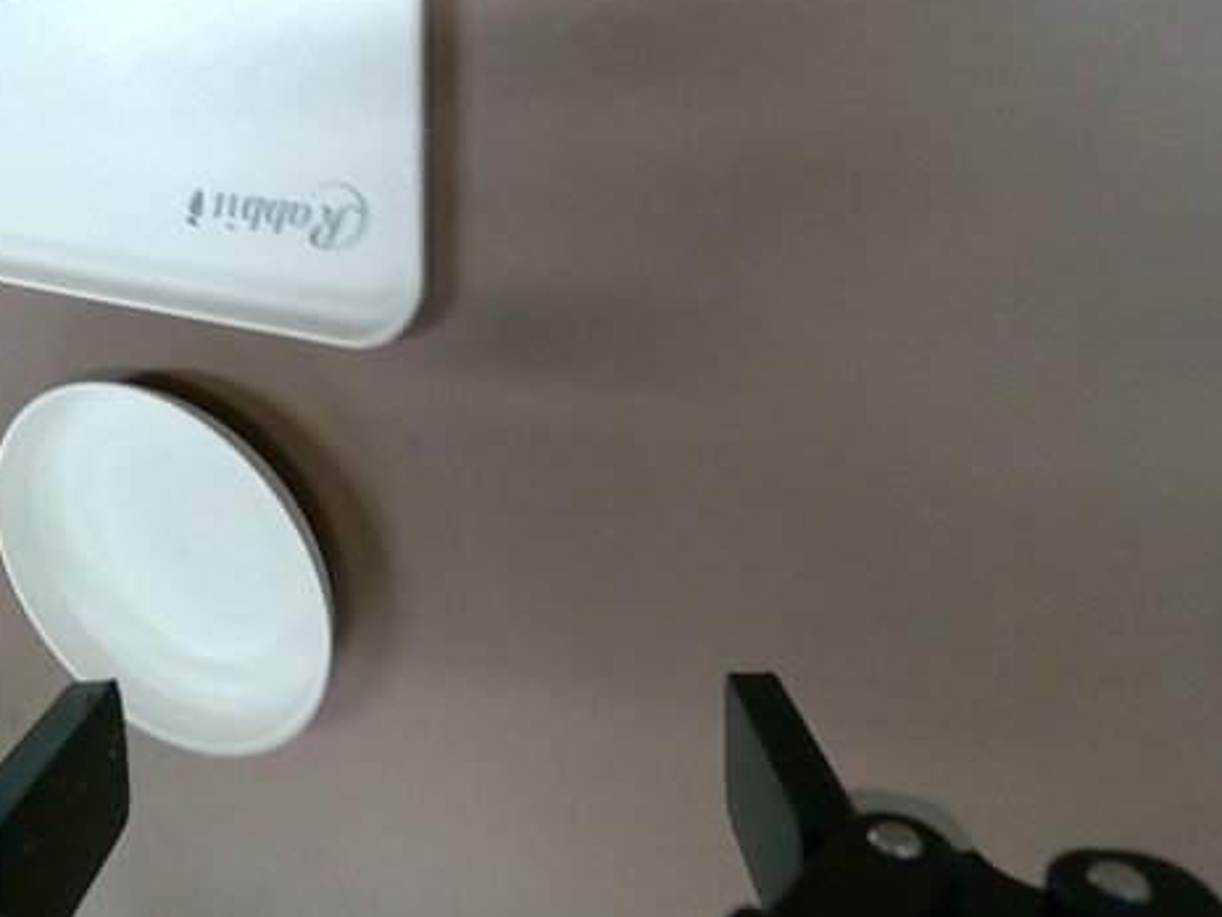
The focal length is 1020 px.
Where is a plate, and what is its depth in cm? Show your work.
Location: (161, 562)
Edge pixels: (17, 416), (313, 713)
Size in pixels = sqrt((313 - 17)^2 + (713 - 416)^2) = 419 px
Physical size ≈ 19.9 cm
Distance = focal length * physical size / size in pixels = 1020 * 19.9 / 419 = 48.4 cm
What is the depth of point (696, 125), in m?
0.339
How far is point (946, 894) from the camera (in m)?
0.096
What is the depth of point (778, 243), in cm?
34.1
